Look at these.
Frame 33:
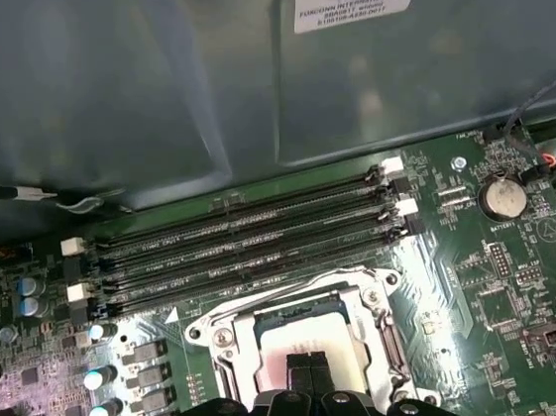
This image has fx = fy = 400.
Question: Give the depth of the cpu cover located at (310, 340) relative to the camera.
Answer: 170 mm

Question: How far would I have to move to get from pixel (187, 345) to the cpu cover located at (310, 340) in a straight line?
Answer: 56 mm

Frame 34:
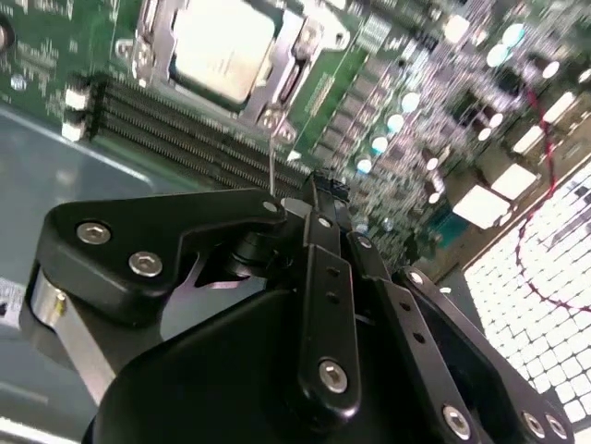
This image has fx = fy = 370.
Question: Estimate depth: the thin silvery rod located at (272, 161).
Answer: 213 mm

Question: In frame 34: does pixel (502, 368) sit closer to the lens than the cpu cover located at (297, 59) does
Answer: yep

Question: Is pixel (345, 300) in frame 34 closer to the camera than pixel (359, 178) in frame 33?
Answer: yep

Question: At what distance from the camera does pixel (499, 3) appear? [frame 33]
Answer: 110 mm

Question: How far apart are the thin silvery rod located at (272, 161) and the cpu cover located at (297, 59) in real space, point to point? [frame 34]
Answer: 59 mm

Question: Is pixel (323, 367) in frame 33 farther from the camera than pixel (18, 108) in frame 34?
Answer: nope

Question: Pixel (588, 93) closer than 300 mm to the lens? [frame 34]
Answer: yep

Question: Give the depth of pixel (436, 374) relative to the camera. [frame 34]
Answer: 73 mm

